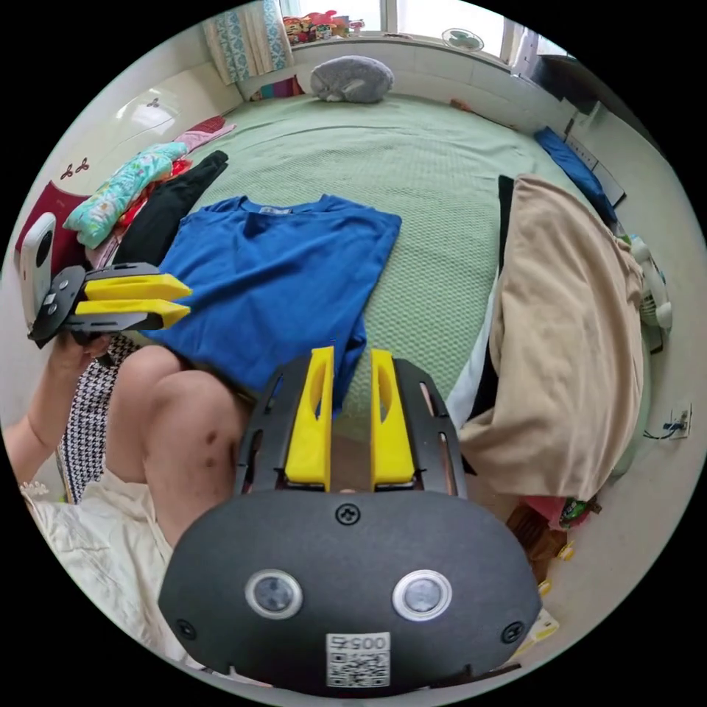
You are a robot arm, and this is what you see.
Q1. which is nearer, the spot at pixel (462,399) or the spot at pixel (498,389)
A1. The spot at pixel (498,389).

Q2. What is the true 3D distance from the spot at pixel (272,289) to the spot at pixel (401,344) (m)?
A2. 0.189 m.

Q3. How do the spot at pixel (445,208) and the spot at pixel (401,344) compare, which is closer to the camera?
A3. The spot at pixel (401,344).

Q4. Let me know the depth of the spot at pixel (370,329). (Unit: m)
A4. 0.240 m.

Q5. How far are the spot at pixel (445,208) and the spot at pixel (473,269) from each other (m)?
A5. 0.129 m.

